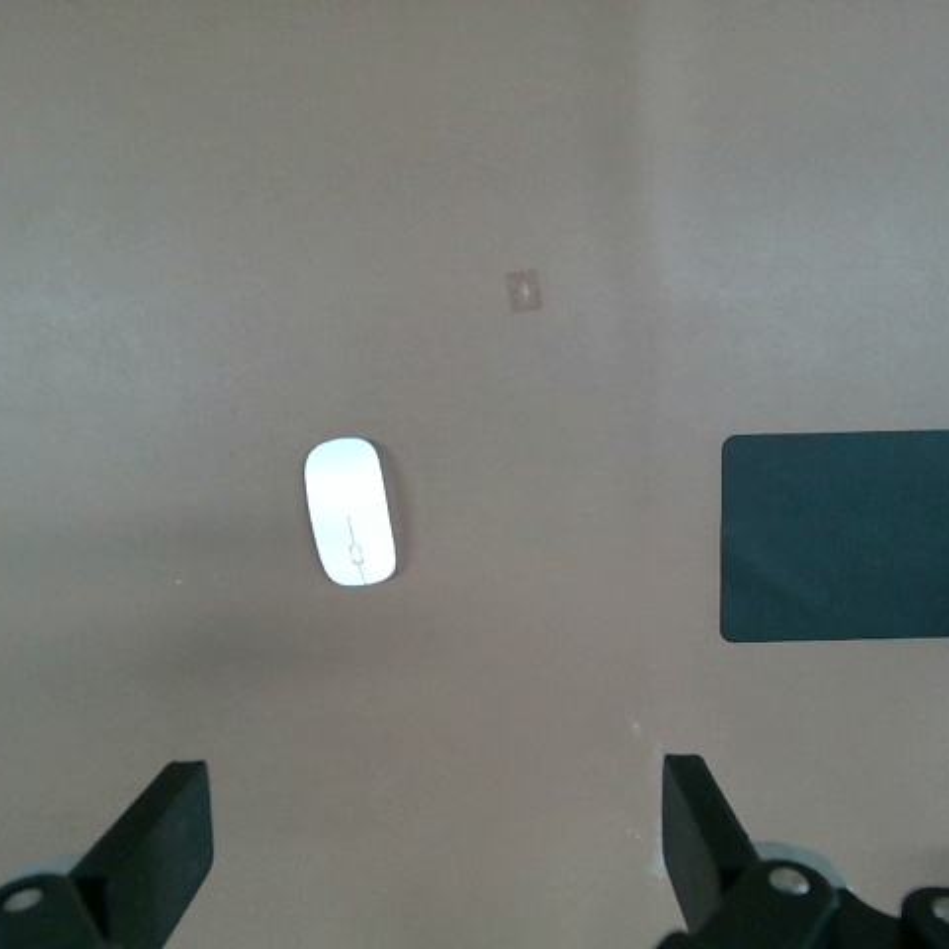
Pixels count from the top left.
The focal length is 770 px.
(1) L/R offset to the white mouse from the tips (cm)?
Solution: 9.6 left
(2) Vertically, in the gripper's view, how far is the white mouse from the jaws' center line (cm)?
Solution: 0.9 up
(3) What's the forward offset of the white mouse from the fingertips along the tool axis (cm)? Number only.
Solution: 41.8
